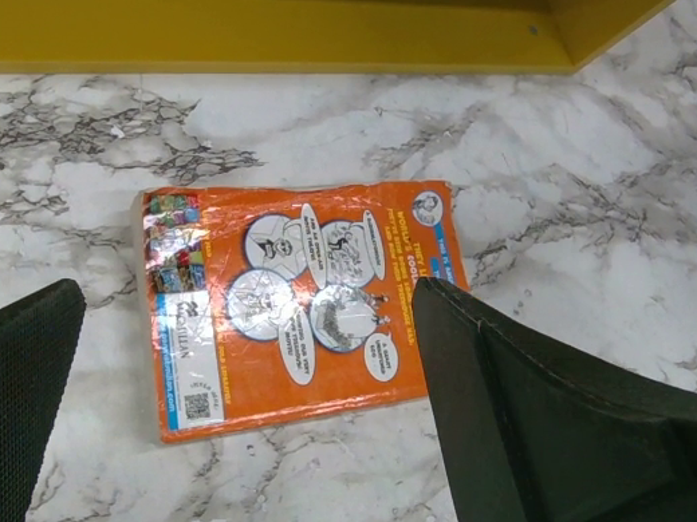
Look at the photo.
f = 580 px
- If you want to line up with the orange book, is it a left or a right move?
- right
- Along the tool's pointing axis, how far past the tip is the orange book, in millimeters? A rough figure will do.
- roughly 104 millimetres
